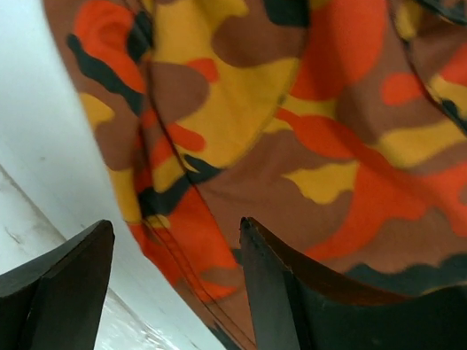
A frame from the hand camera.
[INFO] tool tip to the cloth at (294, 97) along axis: 7.3cm
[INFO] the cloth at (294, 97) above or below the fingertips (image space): above
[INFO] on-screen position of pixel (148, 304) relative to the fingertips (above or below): below
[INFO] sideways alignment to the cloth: 6.3cm to the right
